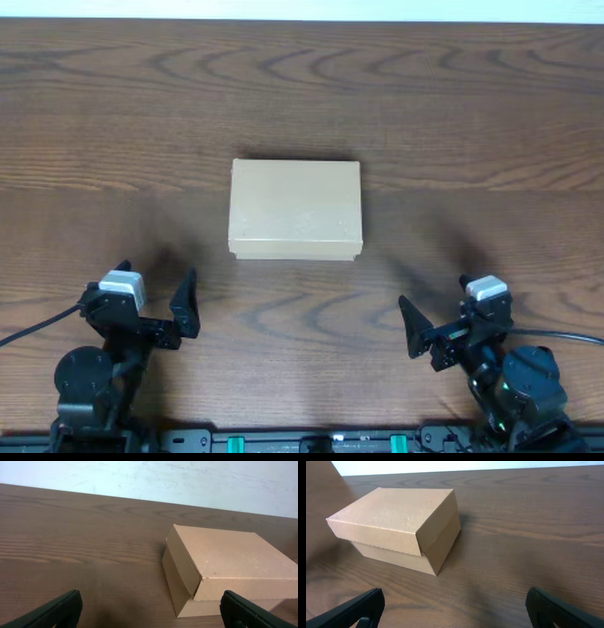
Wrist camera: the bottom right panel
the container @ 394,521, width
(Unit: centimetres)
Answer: 15.8 centimetres
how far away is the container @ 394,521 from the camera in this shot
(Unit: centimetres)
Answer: 22.3 centimetres
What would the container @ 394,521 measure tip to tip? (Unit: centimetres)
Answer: 22.3 centimetres
